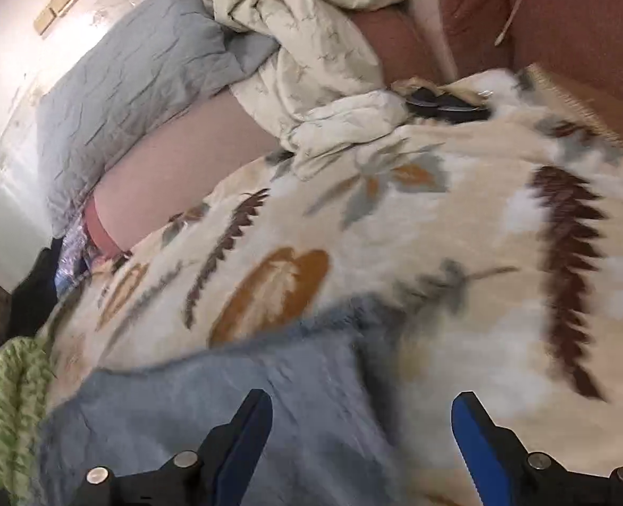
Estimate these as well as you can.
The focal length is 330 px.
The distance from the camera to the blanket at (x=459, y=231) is 25.6 cm.
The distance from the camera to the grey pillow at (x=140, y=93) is 46.9 cm.
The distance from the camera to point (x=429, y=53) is 47.5 cm.
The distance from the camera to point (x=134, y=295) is 51.0 cm.
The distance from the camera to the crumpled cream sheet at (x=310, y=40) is 40.1 cm.
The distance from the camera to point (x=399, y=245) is 27.9 cm.
